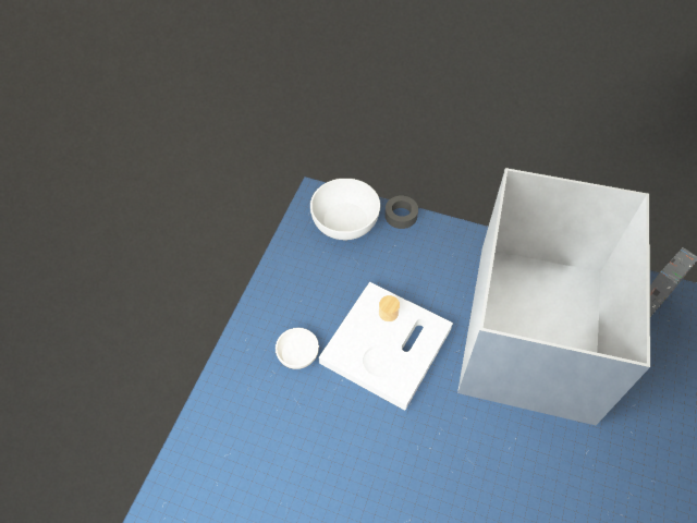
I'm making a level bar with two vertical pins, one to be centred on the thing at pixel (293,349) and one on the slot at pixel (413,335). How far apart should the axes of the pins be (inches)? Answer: About 6.4 inches.
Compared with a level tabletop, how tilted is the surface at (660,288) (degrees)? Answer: About 90 deg.
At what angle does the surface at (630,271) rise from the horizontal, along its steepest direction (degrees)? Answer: About 90 deg.
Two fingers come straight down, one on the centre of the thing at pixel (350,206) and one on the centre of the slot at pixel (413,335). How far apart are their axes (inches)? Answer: About 9.3 inches.
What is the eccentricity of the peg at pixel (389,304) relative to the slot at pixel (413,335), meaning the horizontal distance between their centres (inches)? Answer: About 1.9 inches.
